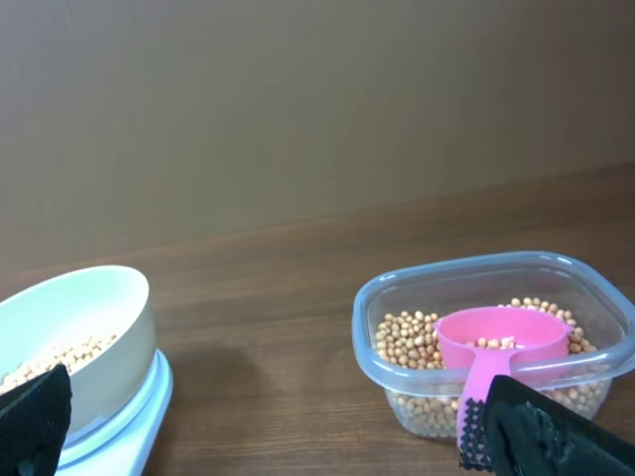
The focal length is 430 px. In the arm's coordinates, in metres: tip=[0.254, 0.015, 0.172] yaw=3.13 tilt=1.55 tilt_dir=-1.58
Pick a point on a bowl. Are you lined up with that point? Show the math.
Bowl: at (42, 347)
Going straight down, the gripper lands: below the picture
Gap right in the picture ≈ -0.249 m
Gap up in the picture ≈ 0.231 m
Picture right, in the arm's axes = (cos(yaw), sin(yaw)) = (cos(3.13), sin(3.13)) = (-1.000, 0.012)
Picture up, in the arm's axes = (-sin(yaw), cos(yaw)) = (-0.012, -1.000)
Move = gap right × picture right + gap up × picture up = -0.249 × (-1.000, 0.012) + 0.231 × (-0.012, -1.000) = (0.246, -0.234) m
New position = tip + move = (0.254, 0.015) + (0.246, -0.234) = (0.500, -0.219) m
Length of the move = √(0.246² + (-0.234)²) = 0.340 m
Lined up (within 0.02 m)? 0.340 ≥ 0.02, so no
